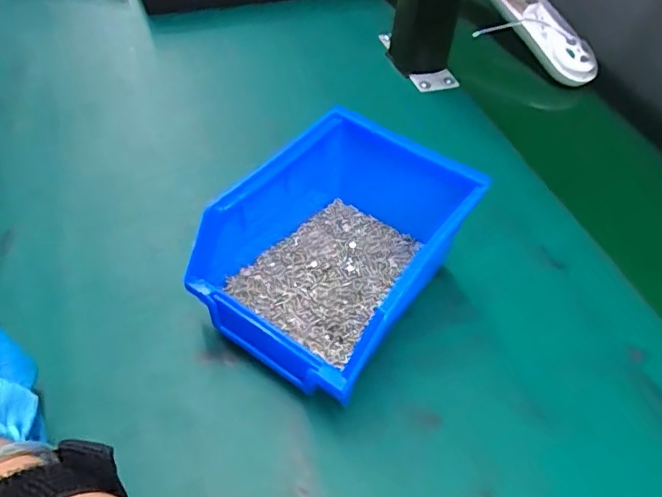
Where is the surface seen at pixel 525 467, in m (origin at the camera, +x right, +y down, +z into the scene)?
(0.096, 0.108, 0.270)

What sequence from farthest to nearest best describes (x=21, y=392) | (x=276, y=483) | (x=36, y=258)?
(x=36, y=258) → (x=276, y=483) → (x=21, y=392)

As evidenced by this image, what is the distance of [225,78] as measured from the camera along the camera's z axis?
488 millimetres

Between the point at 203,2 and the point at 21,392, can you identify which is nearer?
the point at 21,392

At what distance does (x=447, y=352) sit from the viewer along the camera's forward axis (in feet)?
1.017

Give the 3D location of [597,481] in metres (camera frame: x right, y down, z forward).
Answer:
(0.129, 0.113, 0.263)

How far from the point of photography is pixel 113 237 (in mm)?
357

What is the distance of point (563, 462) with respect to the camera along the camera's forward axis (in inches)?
10.63

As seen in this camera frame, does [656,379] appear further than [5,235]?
No

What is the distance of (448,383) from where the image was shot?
11.78 inches

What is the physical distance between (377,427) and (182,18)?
0.478m

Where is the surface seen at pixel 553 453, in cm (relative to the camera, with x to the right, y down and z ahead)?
(11.1, 10.3, 27.3)

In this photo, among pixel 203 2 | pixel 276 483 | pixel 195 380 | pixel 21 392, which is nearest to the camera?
pixel 21 392

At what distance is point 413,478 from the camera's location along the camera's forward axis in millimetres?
267

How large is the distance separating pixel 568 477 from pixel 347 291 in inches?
5.83

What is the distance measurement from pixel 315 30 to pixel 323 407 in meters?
0.395

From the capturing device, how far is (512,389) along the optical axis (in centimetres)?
29.7

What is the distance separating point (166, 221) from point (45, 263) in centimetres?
7.8

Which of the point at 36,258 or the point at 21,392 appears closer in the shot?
the point at 21,392

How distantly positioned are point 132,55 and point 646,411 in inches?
19.22

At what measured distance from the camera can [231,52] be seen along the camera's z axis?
0.521 meters

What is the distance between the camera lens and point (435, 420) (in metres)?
0.286

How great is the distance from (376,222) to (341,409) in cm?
13.4
